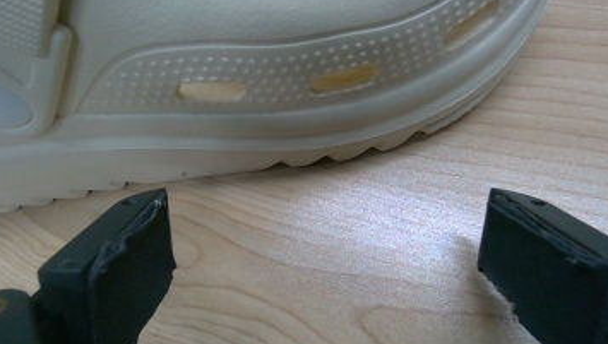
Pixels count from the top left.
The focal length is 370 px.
Input: Camera distance of the point at (228, 17)? Report lengths in cm. Leave out the unit.
Output: 8.8
Input: how far away is the point at (151, 79) from the camera in this shot
Report lengths in cm. Leave out the unit.
Output: 9.7
Input: Guess how far the point at (458, 29) is from the lens. Report lengths in cm. Leave out the unit.
Output: 10.2
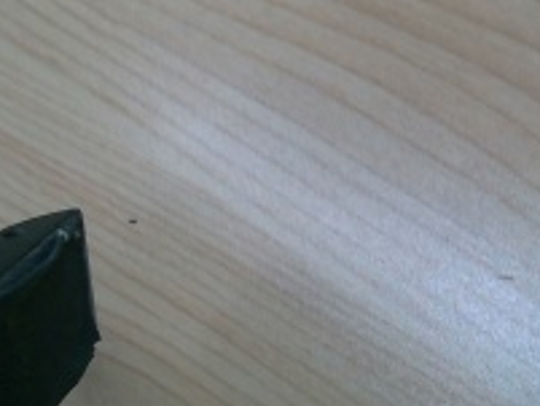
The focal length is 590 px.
Input: Camera distance of the point at (347, 170)? Report lengths in cm. Leave out the unit.
Output: 12.7
Input: how far away is the point at (337, 286) from the camera in this shot
Report lengths in cm. Leave out the unit.
Output: 11.7
Input: Guess how far the point at (468, 272) is from the lens. Report lengths in cm. Leave out the unit.
Output: 11.2
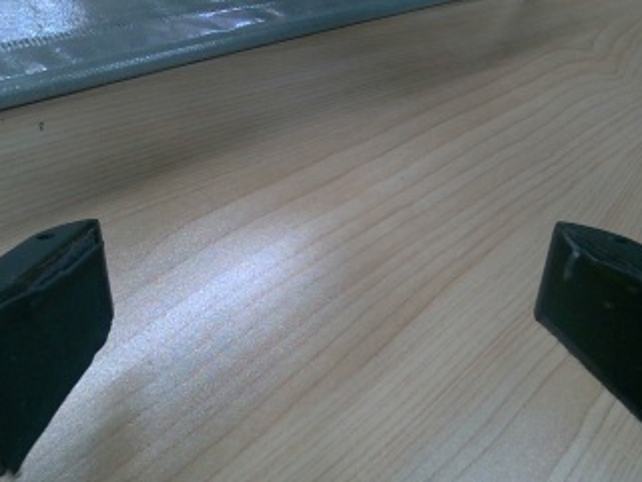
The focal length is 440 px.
Input: Camera distance of the point at (311, 29)? Report lengths in cm. Leave out the unit.
Output: 23.2
Input: how far away is the point at (127, 185) from the camera in this shot
Report lengths in cm. Leave out the unit.
Output: 15.4
Input: Guess how far the point at (47, 300) is from the lens. Report lengths in cm. Leave out the unit.
Output: 6.8
